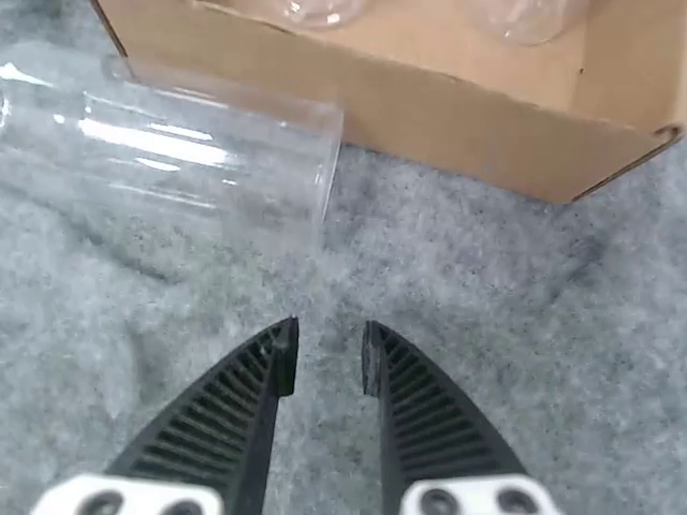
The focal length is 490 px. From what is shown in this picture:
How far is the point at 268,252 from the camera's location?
15.9 cm

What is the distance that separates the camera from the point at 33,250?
6.11 inches

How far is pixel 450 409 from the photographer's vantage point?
0.098m

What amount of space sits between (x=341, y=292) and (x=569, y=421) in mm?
80

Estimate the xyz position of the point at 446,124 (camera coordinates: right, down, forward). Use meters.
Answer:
(0.030, -0.037, 0.139)

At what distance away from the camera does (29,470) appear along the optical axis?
14.1 centimetres

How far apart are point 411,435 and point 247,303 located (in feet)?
0.256

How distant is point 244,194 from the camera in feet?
0.523

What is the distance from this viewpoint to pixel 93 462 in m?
0.142

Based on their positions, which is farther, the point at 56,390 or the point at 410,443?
the point at 56,390

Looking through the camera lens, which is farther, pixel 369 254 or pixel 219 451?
pixel 369 254

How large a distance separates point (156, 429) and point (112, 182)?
0.319 ft

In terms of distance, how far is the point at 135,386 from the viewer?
5.81 inches

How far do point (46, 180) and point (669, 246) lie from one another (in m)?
0.208

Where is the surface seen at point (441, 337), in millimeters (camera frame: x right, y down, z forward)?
(32, 26, 155)

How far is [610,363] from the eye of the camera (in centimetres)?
15.5
